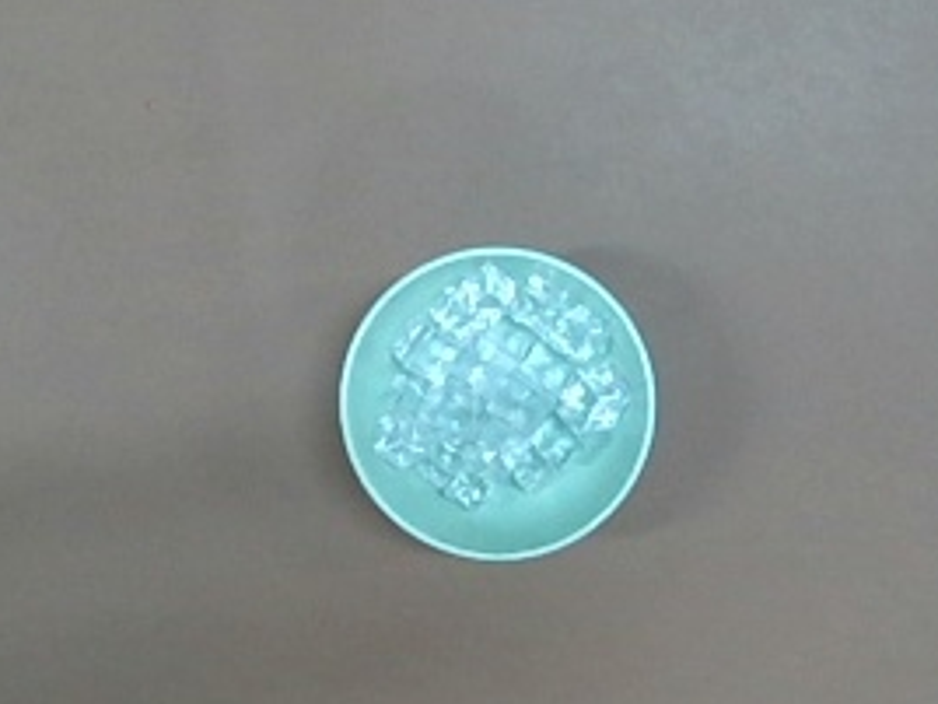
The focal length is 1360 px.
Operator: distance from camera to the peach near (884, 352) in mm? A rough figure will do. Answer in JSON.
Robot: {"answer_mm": null}
